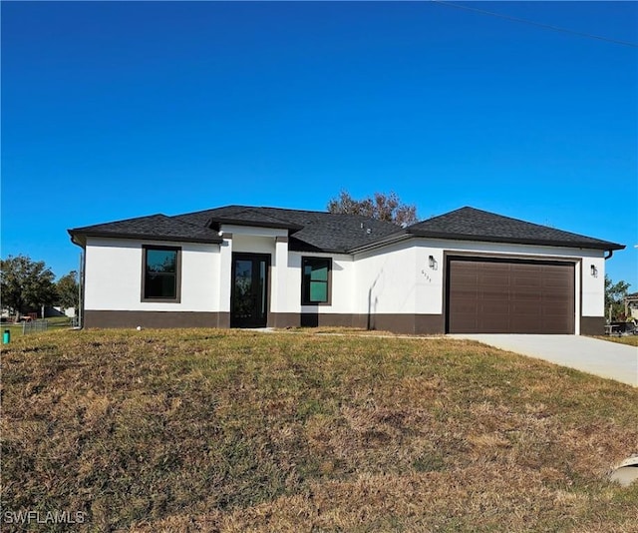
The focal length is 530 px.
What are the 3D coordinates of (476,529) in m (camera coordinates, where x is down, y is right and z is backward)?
(2.18, 1.30, -4.43)

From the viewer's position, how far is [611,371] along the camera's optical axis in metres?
10.0

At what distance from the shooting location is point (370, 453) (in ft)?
19.6

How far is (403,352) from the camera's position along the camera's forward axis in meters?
10.2

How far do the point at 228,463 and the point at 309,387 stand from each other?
7.57 feet

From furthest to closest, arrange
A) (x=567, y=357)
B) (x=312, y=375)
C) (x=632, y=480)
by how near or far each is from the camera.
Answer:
(x=567, y=357), (x=312, y=375), (x=632, y=480)

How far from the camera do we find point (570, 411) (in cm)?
753

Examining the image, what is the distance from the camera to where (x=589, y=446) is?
6.46 metres

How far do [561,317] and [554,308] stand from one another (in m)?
0.36

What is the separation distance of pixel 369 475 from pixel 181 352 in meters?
4.82

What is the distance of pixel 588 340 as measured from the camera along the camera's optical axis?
14422mm

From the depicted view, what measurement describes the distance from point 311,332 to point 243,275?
12.9 ft

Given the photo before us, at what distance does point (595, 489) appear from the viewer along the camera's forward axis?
17.7 ft

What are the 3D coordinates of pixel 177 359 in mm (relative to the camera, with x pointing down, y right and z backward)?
(1524, -2307, -8727)

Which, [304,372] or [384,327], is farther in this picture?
[384,327]

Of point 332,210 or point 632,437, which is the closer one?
point 632,437

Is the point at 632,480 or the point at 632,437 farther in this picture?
the point at 632,437

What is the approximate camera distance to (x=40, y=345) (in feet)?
32.6

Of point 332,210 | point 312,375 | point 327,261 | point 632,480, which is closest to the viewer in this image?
point 632,480

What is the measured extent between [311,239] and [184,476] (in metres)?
14.4

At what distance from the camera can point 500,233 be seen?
51.1 feet

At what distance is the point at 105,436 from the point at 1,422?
1291 mm

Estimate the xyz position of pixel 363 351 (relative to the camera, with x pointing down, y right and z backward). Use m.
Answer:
(1.62, 0.84, -10.12)
